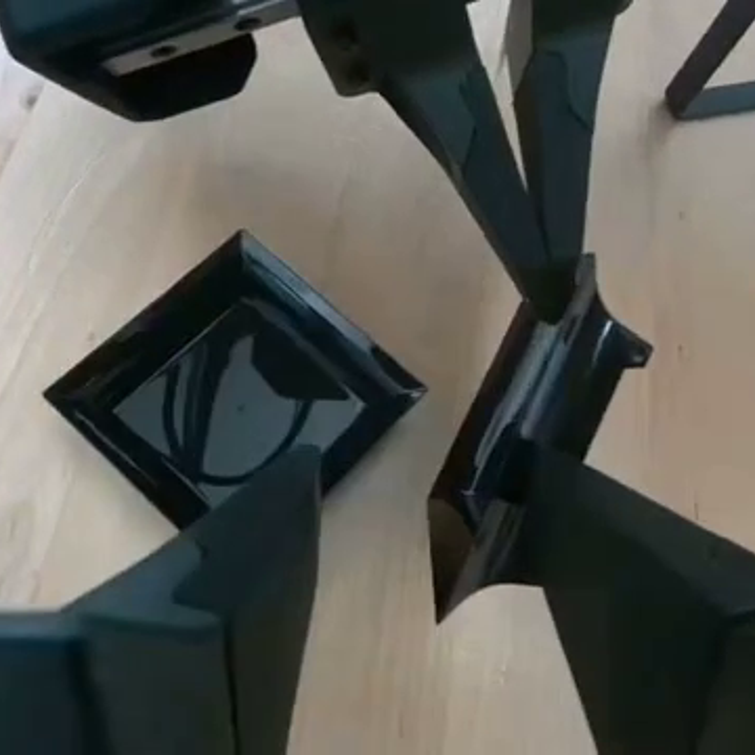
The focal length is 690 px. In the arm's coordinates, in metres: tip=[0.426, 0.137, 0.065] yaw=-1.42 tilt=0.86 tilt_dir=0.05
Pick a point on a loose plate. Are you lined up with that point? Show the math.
Loose plate: pixel (233, 399)
Where the gripper would land, going straight down: (375, 575)
Gap right in the picture ≈ -0.036 m
Gap up in the picture ≈ 0.040 m
Picture right, in the arm's axes = (cos(yaw), sin(yaw)) = (cos(-1.42), sin(-1.42)) = (0.150, -0.989)
Picture up, in the arm's axes = (-sin(yaw), cos(yaw)) = (0.989, 0.150)
Move = gap right × picture right + gap up × picture up = -0.036 × (0.150, -0.989) + 0.040 × (0.989, 0.150) = (0.034, 0.042) m
Goal = tip + move = (0.426, 0.137) + (0.034, 0.042) = (0.460, 0.179) m
Length of the move = √(0.034² + 0.042²) = 0.054 m
Lined up (within 0.02 m)? 0.054 ≥ 0.02, so no
